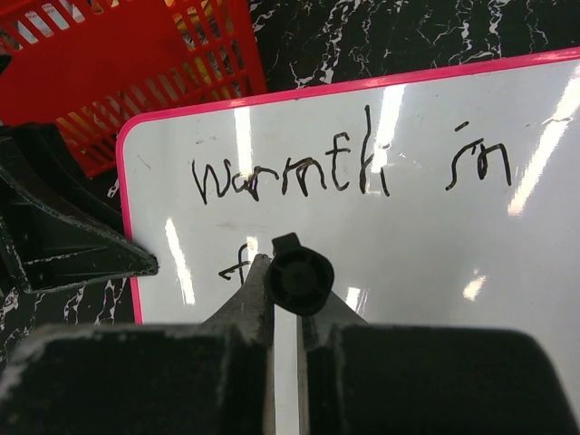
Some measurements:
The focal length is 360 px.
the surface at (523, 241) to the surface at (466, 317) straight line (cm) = 5.1
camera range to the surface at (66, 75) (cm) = 34.7
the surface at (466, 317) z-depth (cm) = 19.7
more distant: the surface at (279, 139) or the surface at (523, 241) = surface at (279, 139)
